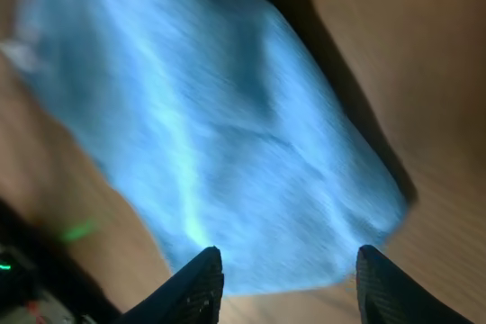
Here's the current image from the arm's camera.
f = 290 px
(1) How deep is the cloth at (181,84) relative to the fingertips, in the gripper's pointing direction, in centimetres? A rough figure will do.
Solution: About 10 centimetres
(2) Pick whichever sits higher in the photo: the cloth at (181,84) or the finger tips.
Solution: The cloth at (181,84)
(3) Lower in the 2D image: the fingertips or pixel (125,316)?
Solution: Pixel (125,316)
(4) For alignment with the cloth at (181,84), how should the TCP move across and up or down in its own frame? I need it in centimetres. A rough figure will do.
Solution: Left: 6 centimetres / up: 4 centimetres
